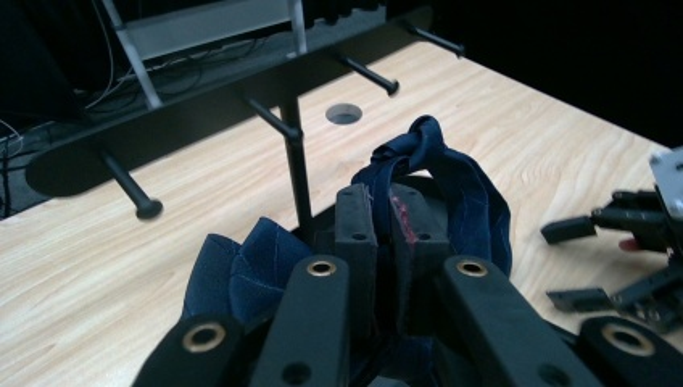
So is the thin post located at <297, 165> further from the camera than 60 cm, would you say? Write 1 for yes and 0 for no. 0
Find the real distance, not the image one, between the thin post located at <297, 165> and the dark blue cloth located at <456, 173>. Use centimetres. Roughly 12.4 cm.
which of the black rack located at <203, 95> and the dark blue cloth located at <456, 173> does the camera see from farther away The black rack.
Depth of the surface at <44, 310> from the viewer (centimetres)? Roughly 29.5 cm.
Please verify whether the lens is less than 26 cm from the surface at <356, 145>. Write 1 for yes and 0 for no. 0
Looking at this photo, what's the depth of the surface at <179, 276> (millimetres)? Roughly 315 mm.
